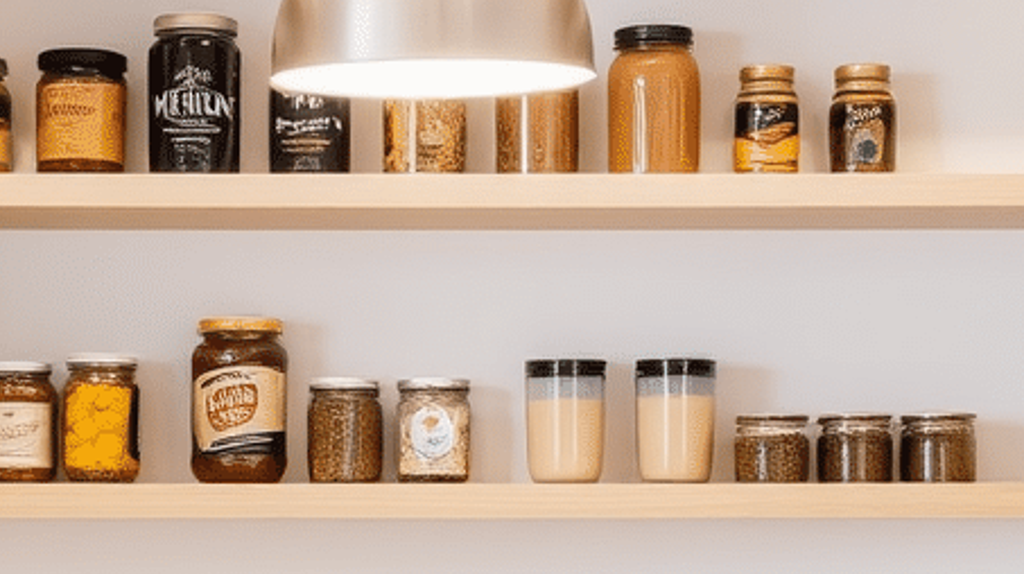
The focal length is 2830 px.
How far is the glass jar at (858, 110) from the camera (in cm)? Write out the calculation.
Edge pixels: (863, 62), (863, 173)
True size ≈ 14.7 cm
Size in the image = 173 - 62 = 111 px
Distance from the camera = focal length * true size / size in the image = 2830 * 14.7 / 111 = 374.8 cm
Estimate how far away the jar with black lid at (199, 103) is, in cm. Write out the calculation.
Edge pixels: (193, 12), (193, 173)
True size ≈ 21.1 cm
Size in the image = 173 - 12 = 161 px
Distance from the camera = focal length * true size / size in the image = 2830 * 21.1 / 161 = 370.9 cm
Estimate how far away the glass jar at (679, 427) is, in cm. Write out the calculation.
Edge pixels: (674, 357), (674, 482)
True size ≈ 16.3 cm
Size in the image = 482 - 357 = 125 px
Distance from the camera = focal length * true size / size in the image = 2830 * 16.3 / 125 = 369.0 cm
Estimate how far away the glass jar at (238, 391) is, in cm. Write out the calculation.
Edge pixels: (238, 318), (238, 483)
True size ≈ 21.7 cm
Size in the image = 483 - 318 = 165 px
Distance from the camera = focal length * true size / size in the image = 2830 * 21.7 / 165 = 372.2 cm
